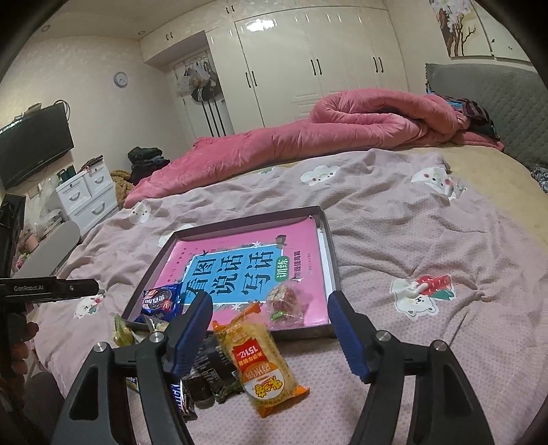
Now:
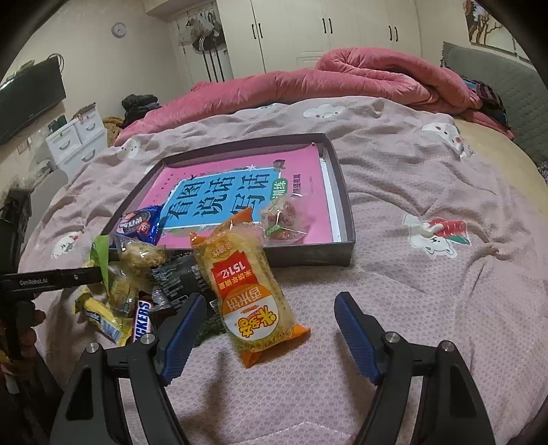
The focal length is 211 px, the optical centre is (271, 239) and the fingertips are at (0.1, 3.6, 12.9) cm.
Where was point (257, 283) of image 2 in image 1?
[267, 360]
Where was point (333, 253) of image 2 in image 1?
[325, 331]
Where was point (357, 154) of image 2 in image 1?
[349, 225]
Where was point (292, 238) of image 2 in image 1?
[293, 322]
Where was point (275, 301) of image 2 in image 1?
[281, 372]
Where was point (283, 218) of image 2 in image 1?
[285, 305]
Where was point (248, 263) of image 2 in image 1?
[259, 347]
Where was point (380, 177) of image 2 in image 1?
[370, 247]
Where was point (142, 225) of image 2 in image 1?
[165, 302]
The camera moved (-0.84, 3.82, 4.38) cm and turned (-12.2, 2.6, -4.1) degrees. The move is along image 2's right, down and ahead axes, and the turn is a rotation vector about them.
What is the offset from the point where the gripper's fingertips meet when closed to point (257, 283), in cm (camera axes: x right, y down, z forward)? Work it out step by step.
In image 1: (267, 360)
Lens distortion: too large to triangulate
Estimated depth ≈ 12.6 cm
Right of the camera = (x − centre x) × depth / focal length = (257 − 271) × 12.6 / 211 = -0.8 cm
Down from the camera = (y − centre y) × depth / focal length = (283 − 239) × 12.6 / 211 = 2.6 cm
From the fingertips = (right, down, depth) − fingertips = (-0.8, 2.6, 12.6) − (0.1, 3.6, 12.9) = (-0.9, -1.0, -0.3) cm
If I closed now, would that point be between the fingertips? maybe
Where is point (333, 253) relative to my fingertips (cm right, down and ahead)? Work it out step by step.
In image 1: (325, 331)
Lens distortion: too large to triangulate
Estimated depth ≈ 15.3 cm
Right of the camera = (x − centre x) × depth / focal length = (333 − 271) × 15.3 / 211 = 4.5 cm
Down from the camera = (y − centre y) × depth / focal length = (253 − 239) × 15.3 / 211 = 1.0 cm
From the fingertips = (right, down, depth) − fingertips = (4.5, 1.0, 15.3) − (0.1, 3.6, 12.9) = (4.4, -2.6, 2.4) cm
If I closed now, would that point be between the fingertips? no
